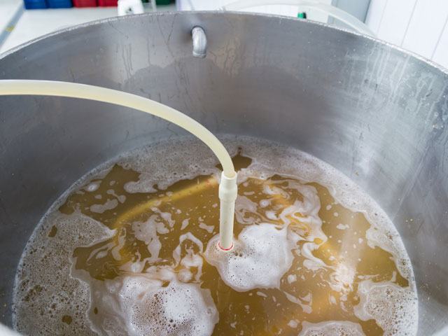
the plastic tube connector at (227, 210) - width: 2.8 cm
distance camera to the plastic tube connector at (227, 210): 110.3 cm
